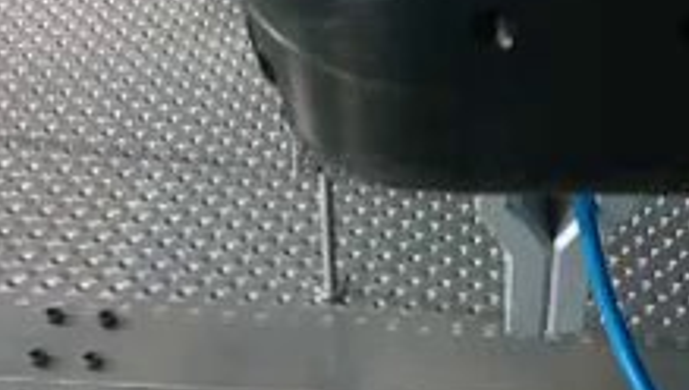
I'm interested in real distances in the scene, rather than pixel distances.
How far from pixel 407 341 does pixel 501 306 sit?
0.068 meters

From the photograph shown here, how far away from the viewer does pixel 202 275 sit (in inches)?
24.68

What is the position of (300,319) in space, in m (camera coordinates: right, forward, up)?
(-0.027, 0.600, -0.078)

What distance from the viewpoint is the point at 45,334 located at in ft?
1.945

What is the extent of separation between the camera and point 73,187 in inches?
26.91

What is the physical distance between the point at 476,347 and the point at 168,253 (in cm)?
21.0

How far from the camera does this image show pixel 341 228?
653 millimetres

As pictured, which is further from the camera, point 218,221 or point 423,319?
point 218,221

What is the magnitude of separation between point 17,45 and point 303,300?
0.342 meters

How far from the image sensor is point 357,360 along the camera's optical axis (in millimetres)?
578

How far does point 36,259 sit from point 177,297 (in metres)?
0.095

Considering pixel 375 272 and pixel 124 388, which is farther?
pixel 375 272

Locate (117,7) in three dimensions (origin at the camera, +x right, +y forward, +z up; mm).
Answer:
(-182, 828, 152)

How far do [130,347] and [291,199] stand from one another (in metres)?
0.151

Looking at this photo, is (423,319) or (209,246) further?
(209,246)

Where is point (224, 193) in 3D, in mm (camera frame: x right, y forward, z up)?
(-81, 676, 1)

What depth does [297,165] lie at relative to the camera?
0.692 meters

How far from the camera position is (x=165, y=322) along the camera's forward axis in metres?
0.599

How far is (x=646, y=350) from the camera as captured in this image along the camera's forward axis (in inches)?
22.76

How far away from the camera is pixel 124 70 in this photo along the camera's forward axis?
2.521 feet

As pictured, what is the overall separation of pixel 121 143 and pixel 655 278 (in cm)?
38.8
